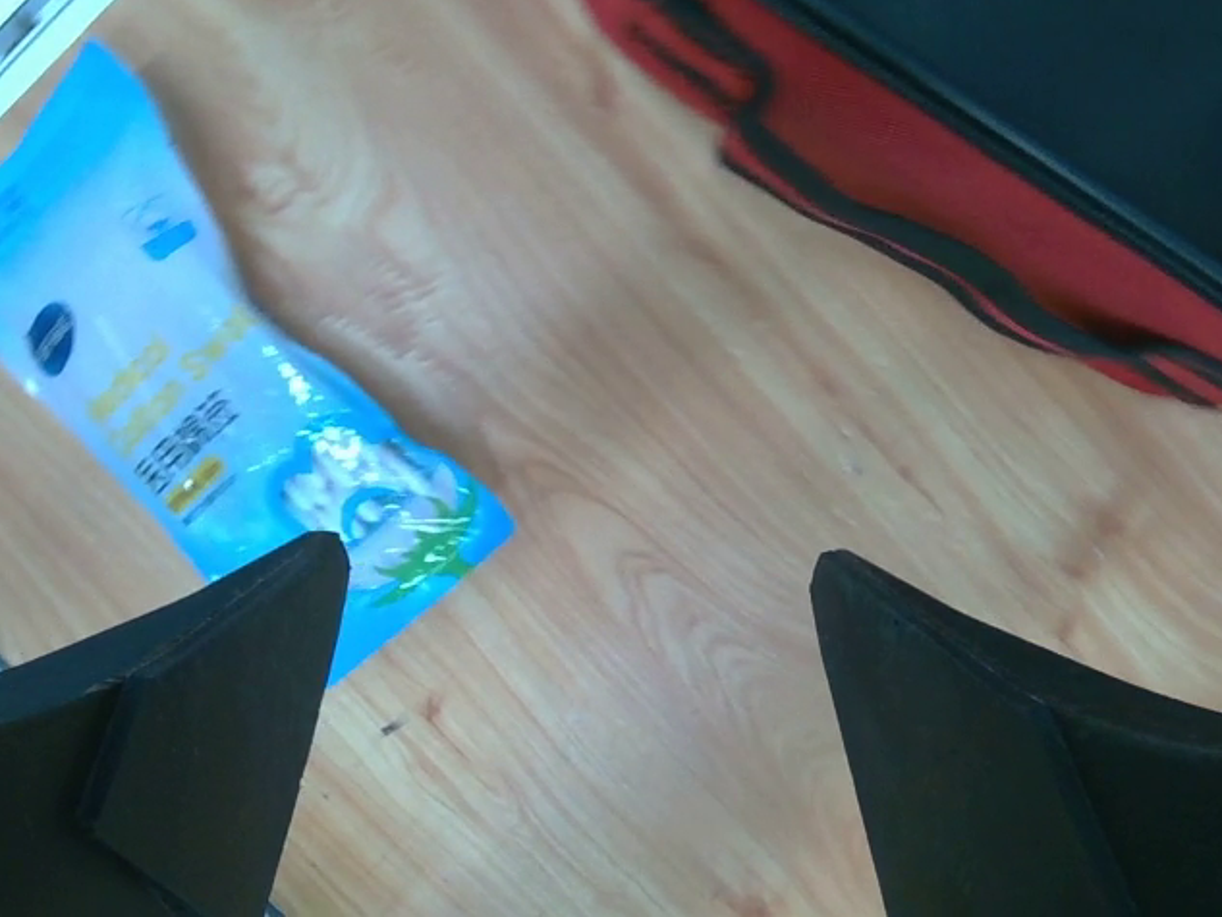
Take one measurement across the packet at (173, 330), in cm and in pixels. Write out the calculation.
Physical size ≈ 17.5 cm
Opposite edges: (6, 162), (439, 597)
Size in the image = √((439 - 6)² + (597 - 162)²) = 614 px
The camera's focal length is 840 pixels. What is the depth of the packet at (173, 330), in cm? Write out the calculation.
Distance = focal length · physical size / size in the image = 840 · 17.5 / 614 = 23.9 cm
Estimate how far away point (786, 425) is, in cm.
25.9
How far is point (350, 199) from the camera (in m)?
0.247
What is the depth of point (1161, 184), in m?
0.247
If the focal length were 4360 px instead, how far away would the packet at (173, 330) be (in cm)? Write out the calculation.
Distance = focal length · physical size / size in the image = 4360 · 17.5 / 614 = 124.3 cm
